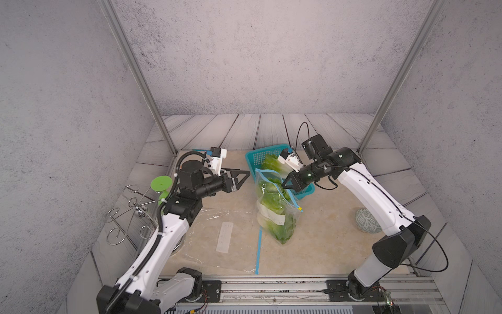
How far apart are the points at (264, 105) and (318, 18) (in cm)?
42.3
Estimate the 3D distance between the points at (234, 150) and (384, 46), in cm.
90.2
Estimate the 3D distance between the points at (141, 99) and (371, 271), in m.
1.150
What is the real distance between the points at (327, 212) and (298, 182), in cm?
42.3
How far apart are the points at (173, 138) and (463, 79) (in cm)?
131.7
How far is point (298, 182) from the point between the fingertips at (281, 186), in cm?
10.7
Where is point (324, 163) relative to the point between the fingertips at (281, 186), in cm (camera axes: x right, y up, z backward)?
9.1, 8.3, 20.0
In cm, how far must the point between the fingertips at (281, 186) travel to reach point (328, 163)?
24.6
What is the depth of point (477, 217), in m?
0.612
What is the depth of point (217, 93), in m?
0.992
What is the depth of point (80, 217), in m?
0.608
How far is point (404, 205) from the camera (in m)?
0.917
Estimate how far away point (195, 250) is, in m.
0.850
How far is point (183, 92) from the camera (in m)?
0.984
